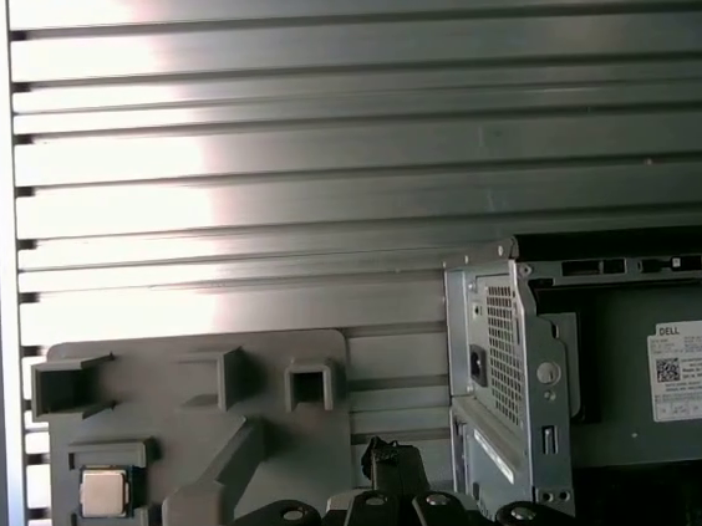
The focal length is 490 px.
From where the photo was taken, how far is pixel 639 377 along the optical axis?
0.208 meters

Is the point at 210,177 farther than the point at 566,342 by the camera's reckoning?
Yes

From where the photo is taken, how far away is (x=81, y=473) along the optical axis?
347mm

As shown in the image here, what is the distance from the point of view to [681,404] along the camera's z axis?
208 mm

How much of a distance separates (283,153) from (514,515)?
0.317 metres

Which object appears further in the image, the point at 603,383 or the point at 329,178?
the point at 329,178

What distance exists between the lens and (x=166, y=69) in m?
0.380

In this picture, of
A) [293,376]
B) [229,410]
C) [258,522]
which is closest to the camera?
[258,522]

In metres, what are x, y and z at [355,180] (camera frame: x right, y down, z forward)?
(0.003, -0.062, 0.374)

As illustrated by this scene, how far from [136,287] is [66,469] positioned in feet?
0.459

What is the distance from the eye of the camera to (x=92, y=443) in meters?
0.352

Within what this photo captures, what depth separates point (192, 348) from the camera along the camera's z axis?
36.3 centimetres

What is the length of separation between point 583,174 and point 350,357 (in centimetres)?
22.6

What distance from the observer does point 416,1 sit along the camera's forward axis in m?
0.379

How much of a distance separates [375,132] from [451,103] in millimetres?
62

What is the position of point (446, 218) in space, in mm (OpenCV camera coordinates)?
(72, -34, 371)

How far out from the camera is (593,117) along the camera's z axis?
37.4 cm
